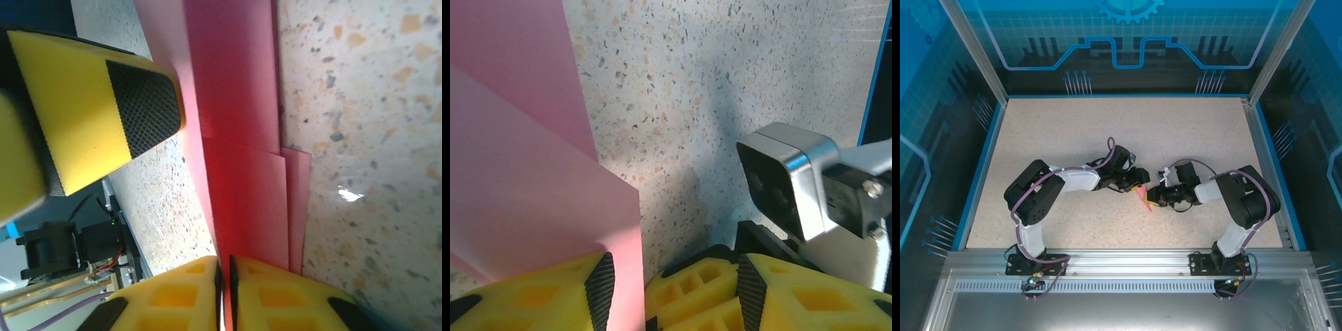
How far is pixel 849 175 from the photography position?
9.9cm

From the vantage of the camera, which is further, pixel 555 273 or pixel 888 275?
pixel 888 275

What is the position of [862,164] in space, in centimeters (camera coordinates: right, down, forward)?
(6.8, 0.0, 10.2)

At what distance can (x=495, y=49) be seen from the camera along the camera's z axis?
70mm

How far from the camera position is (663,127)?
0.130m

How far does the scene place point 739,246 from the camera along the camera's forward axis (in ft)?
0.563

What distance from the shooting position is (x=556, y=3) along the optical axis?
0.083 meters

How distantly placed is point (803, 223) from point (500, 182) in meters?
0.105

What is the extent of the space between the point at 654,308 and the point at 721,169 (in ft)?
0.276

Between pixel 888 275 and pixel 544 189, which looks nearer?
pixel 544 189

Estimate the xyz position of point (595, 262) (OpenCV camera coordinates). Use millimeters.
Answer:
(-21, 27, 80)

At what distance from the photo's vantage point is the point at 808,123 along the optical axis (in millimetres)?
266

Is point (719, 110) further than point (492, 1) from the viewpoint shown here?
Yes

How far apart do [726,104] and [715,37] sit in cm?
3.6

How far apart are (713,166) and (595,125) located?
8.2 cm

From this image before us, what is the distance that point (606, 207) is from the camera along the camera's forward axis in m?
0.090

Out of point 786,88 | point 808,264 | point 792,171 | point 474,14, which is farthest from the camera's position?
point 786,88

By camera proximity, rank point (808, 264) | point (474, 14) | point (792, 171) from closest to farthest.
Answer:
point (474, 14), point (792, 171), point (808, 264)

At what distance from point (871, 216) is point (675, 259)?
0.317ft

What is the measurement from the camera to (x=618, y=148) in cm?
11.4

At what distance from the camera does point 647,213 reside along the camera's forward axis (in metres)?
0.136

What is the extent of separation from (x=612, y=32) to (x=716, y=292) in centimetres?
11.6

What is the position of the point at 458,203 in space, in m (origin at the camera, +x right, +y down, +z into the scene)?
(-0.049, 0.009, 0.067)
